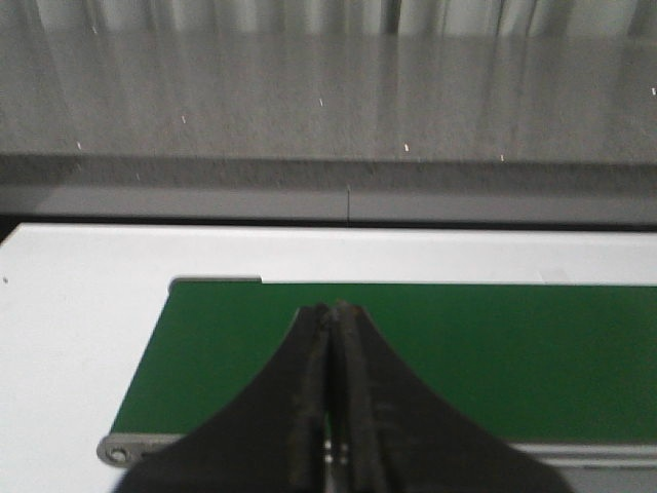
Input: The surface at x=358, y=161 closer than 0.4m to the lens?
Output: no
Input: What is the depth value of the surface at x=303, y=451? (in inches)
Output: 2.5in from the camera.
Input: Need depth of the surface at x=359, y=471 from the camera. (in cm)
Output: The camera is 6.7cm from the surface at x=359, y=471.
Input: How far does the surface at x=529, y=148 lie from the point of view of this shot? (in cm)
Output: The camera is 60.1cm from the surface at x=529, y=148.
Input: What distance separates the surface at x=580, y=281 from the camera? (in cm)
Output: About 54.7cm.
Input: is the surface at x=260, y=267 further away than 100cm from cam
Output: no
